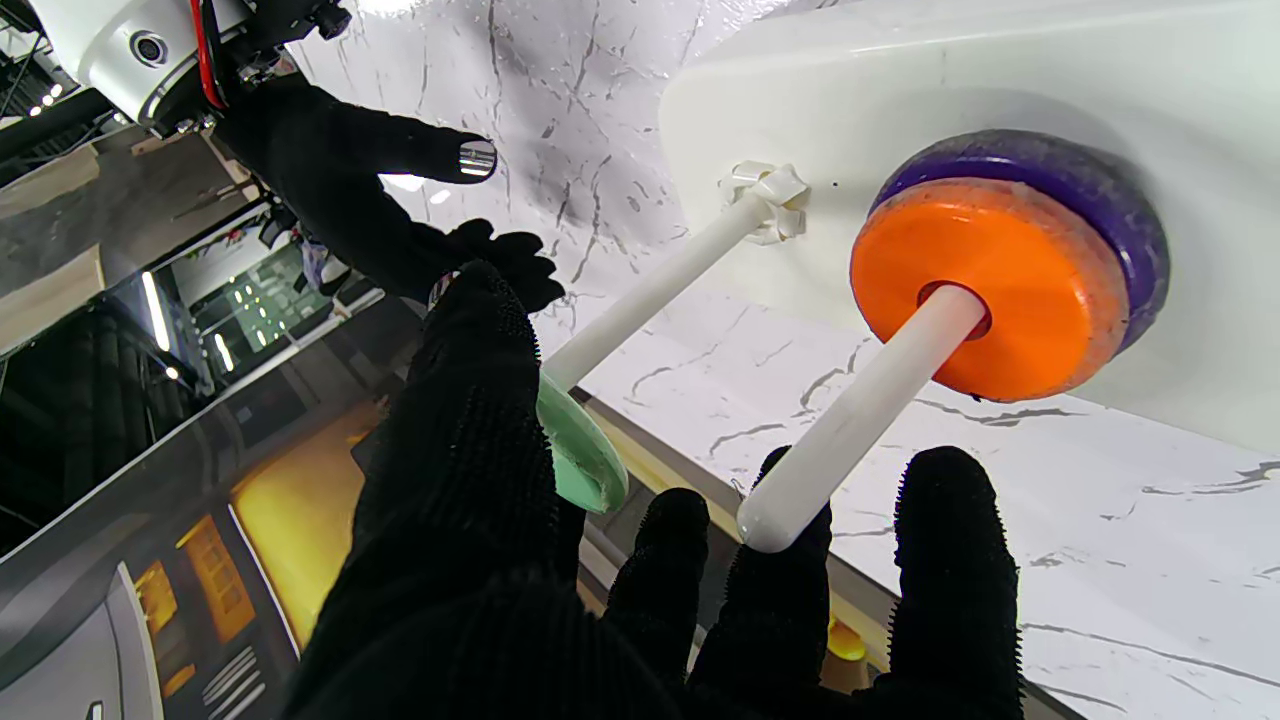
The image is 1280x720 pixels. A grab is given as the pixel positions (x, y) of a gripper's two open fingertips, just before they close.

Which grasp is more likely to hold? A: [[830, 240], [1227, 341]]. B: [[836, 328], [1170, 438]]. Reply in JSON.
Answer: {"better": "A", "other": "slips"}

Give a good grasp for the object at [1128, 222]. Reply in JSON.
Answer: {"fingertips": [[840, 174], [1179, 387]]}

